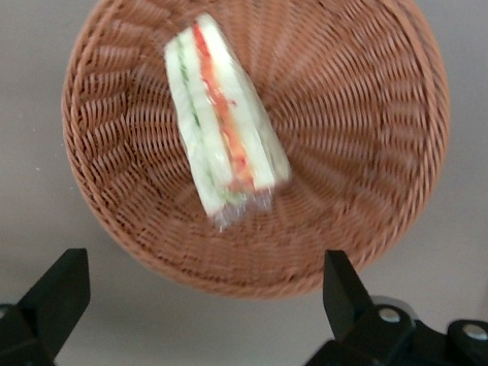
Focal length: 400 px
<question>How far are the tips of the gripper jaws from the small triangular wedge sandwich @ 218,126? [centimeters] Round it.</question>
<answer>11</answer>
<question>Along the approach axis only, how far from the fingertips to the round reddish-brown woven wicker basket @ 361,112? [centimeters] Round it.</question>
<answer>18</answer>
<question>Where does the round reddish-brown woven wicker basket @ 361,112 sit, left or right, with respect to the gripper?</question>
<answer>right</answer>
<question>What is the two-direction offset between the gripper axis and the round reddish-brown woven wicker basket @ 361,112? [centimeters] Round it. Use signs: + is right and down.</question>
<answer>(12, -4)</answer>
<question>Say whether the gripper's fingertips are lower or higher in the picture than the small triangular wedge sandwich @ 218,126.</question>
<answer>lower</answer>
